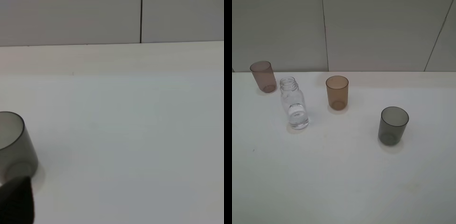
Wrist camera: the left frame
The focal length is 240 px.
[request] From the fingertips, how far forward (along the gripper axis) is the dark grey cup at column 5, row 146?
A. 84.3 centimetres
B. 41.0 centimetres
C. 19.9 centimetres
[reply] C.
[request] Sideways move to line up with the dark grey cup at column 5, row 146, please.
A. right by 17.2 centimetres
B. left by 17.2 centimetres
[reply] B.
